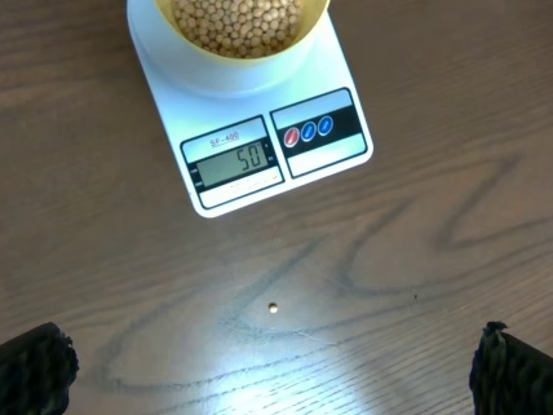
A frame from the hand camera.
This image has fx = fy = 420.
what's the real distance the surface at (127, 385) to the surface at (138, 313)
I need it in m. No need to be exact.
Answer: About 0.06 meters.
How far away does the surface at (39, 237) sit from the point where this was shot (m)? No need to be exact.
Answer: About 0.32 meters.
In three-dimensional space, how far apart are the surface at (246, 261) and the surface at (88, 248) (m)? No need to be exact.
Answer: About 0.12 meters.
